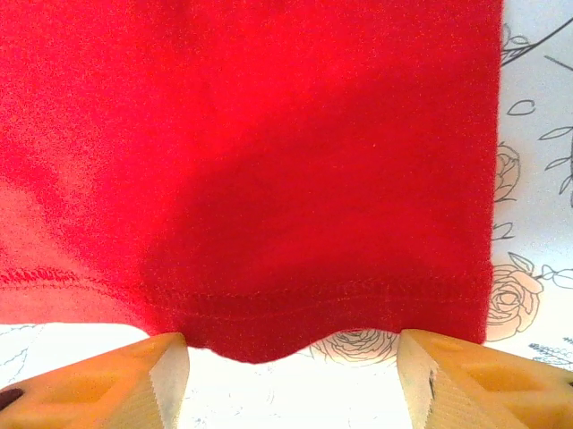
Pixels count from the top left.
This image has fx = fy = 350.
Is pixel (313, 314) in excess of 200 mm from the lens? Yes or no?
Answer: no
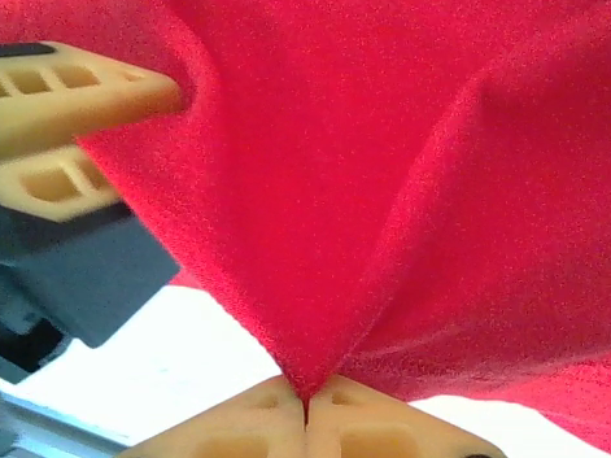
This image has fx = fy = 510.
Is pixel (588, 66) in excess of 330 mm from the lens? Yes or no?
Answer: no
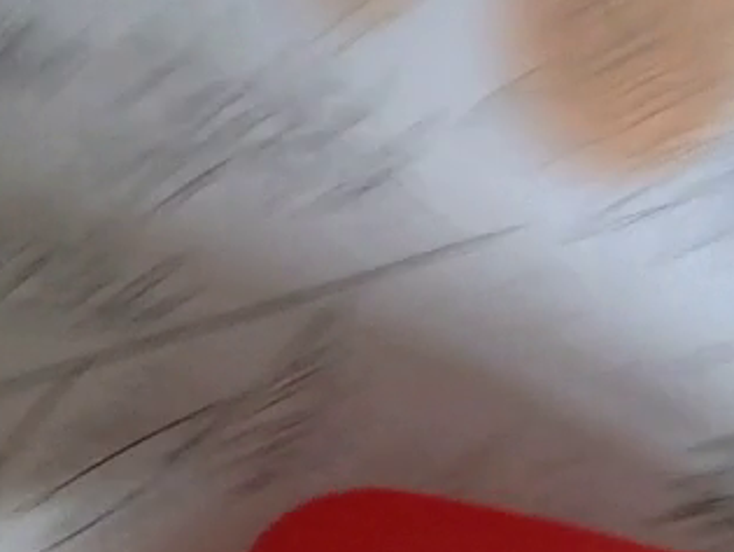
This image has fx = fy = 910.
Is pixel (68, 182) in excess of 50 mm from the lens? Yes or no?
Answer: yes
